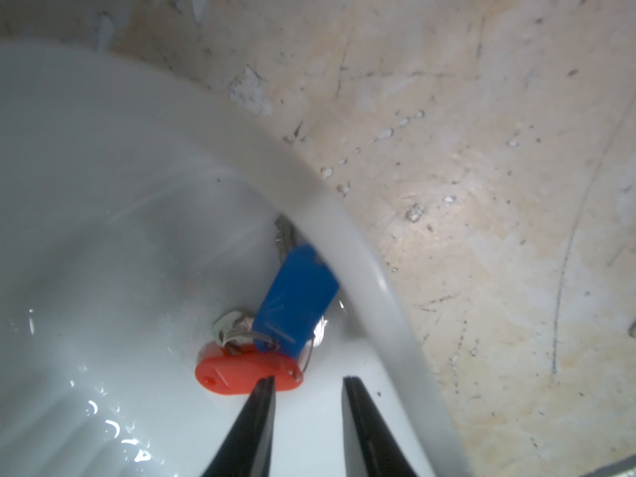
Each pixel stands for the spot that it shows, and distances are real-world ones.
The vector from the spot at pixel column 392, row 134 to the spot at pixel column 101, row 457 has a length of 17.8 cm.
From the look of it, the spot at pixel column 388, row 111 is 8.6 cm from the camera.
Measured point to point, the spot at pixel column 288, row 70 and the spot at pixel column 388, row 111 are 3.4 cm apart.
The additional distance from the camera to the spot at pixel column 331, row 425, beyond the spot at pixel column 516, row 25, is 4.9 cm.
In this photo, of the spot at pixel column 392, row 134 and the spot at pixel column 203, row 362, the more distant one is the spot at pixel column 203, row 362.
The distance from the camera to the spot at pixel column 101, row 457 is 12.0 cm.
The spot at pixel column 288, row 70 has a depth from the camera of 8.4 cm.
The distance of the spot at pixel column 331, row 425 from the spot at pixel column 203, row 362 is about 6.6 cm.
